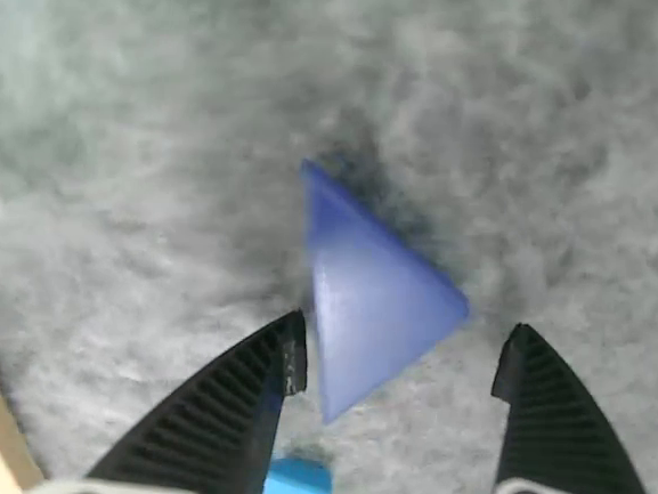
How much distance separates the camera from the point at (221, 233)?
0.112 m
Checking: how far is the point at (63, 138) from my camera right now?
0.102 m
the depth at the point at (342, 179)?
0.105 m
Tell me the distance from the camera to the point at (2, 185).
0.106 m
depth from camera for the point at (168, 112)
0.099 m
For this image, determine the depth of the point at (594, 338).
0.125 m
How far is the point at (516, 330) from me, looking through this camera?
0.118 m
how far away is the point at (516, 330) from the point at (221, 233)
0.070 m
